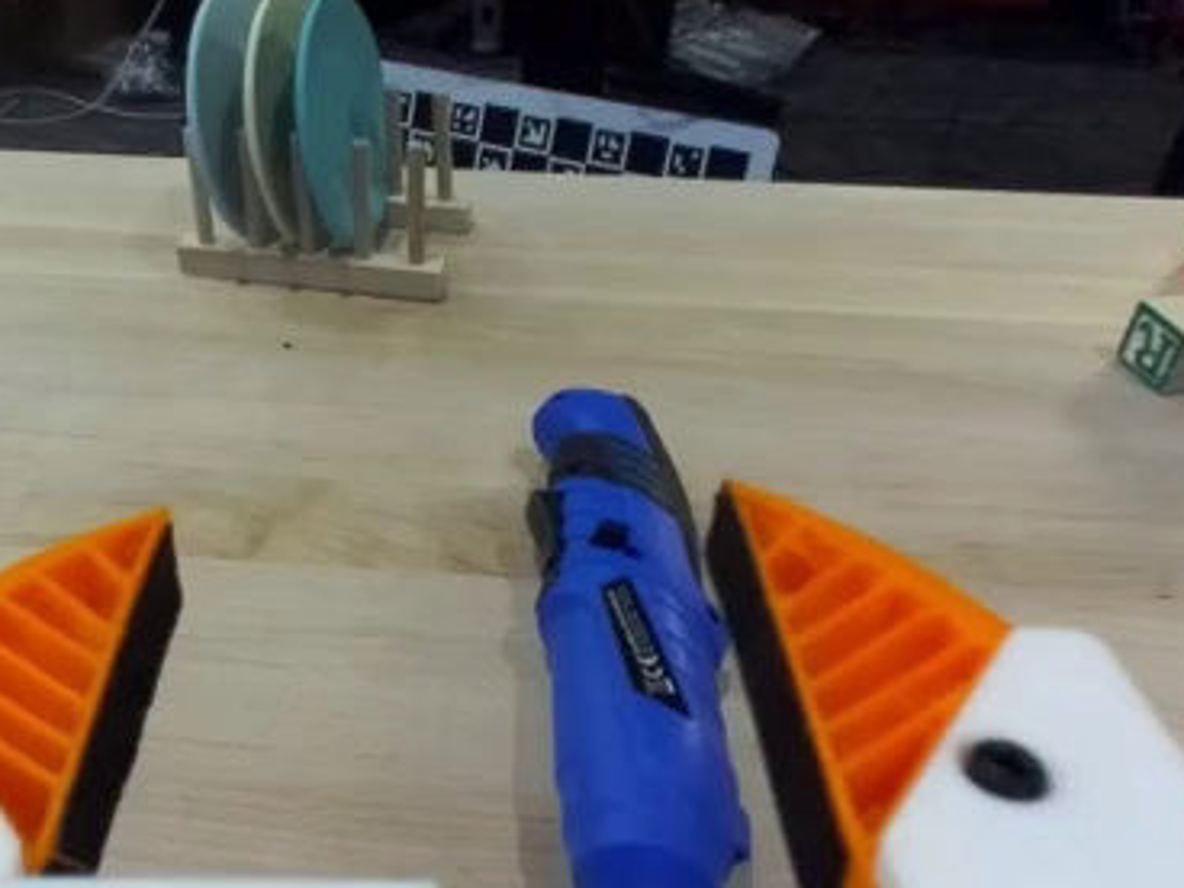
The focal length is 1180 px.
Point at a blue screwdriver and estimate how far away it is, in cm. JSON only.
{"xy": [622, 612], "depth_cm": 33.3}
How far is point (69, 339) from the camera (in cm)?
51.8
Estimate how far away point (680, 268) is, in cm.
57.0
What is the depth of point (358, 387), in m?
0.491
